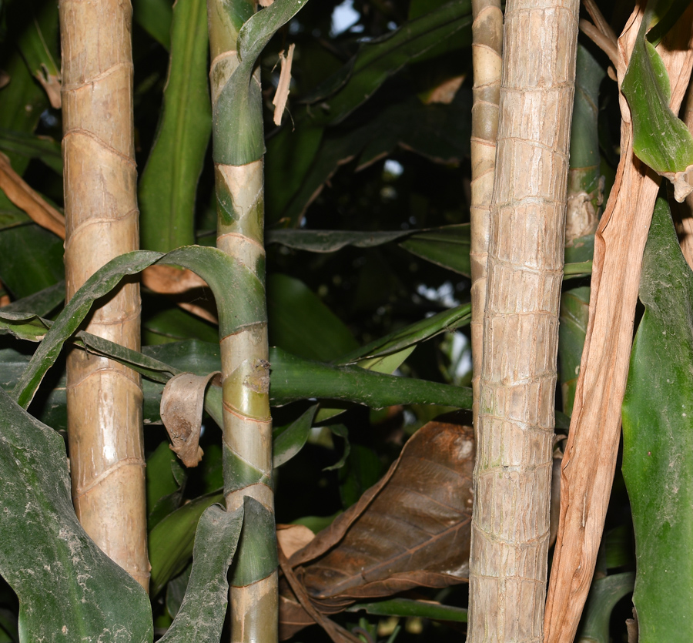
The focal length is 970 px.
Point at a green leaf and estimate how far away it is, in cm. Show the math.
Location: (113, 271)
Endpoints: (21, 377), (252, 271)
Size in the image = √((252 − 21)² + (377 − 271)²) = 254 px
Physical size ≈ 11.1 cm
Distance from the camera = focal length × physical size ÷ size in the image = 970 × 11.1 ÷ 254 = 42.4 cm
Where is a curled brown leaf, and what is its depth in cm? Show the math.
Location: (185, 413)
Endpoints: (185, 373), (185, 466)
Size in the image = 466 − 373 = 93 px
Physical size ≈ 4.1 cm
Distance from the camera = focal length × physical size ÷ size in the image = 970 × 4.1 ÷ 93 = 42.8 cm
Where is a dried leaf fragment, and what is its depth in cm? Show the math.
Location: (395, 529)
Endpoints: (282, 637), (473, 452)
Size in the image = √((473 − 282)² + (637 − 452)²) = 266 px
Physical size ≈ 14.9 cm
Distance from the camera = focal length × physical size ÷ size in the image = 970 × 14.9 ÷ 266 = 54.3 cm
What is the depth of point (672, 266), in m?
0.43
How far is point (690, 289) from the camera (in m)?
0.43
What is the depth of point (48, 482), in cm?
38.3
